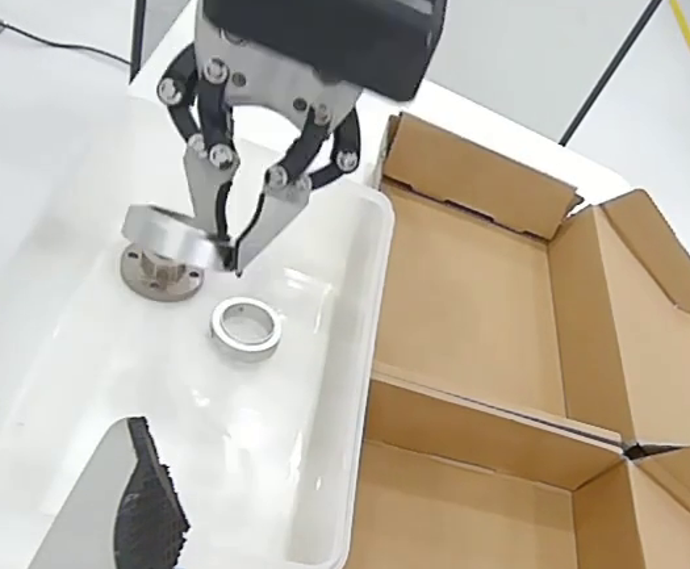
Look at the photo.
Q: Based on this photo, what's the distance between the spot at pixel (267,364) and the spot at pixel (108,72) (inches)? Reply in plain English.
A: 58.6 inches
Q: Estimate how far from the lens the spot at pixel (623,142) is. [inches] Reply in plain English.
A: Somewhere near 110.2 inches.
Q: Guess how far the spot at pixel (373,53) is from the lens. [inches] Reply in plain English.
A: The depth is 8.2 inches.
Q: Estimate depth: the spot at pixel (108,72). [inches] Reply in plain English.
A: 69.4 inches or so.
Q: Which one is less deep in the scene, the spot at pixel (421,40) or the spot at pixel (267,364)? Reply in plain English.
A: It looks like the spot at pixel (421,40) is nearer.
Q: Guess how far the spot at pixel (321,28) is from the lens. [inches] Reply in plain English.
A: Depth: 8.1 inches.
